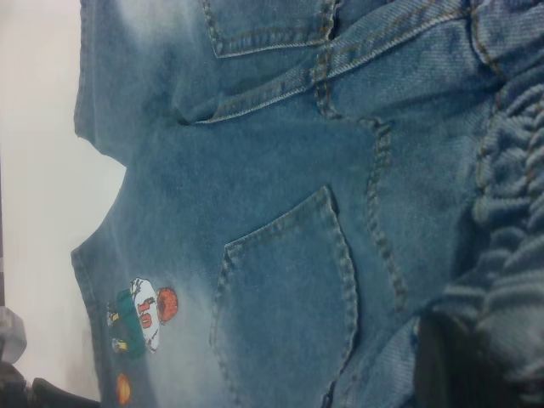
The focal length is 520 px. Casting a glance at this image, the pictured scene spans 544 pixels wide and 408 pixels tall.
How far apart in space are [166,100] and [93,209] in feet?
0.685

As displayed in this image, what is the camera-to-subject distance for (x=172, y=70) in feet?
1.226

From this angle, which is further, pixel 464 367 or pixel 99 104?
pixel 99 104

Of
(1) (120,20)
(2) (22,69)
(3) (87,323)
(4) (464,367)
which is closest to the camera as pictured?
(4) (464,367)

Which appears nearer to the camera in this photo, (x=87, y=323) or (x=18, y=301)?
(x=87, y=323)

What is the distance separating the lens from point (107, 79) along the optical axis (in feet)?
1.460

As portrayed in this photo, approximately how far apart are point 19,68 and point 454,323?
2.553 ft

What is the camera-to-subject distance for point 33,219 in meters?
0.715

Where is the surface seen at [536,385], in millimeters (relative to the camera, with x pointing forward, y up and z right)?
(93, -31, 48)

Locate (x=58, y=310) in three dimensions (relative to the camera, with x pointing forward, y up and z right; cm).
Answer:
(64.5, -12.6, -25.8)

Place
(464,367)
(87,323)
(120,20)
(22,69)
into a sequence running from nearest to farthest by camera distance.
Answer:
(464,367) < (120,20) < (87,323) < (22,69)

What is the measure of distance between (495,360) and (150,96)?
34.1 centimetres

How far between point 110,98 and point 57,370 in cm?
38.5

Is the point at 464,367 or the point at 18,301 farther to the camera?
the point at 18,301

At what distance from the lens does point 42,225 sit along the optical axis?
68.5cm

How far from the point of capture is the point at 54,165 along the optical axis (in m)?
0.638

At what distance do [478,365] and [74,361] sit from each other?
58.7 cm

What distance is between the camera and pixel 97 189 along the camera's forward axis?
537 millimetres

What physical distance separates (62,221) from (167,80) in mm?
318

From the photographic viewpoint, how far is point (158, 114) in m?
0.391

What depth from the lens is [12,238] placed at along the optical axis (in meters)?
0.806

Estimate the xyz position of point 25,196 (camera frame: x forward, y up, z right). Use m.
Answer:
(0.739, 0.017, -0.342)

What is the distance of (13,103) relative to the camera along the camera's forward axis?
0.781 m
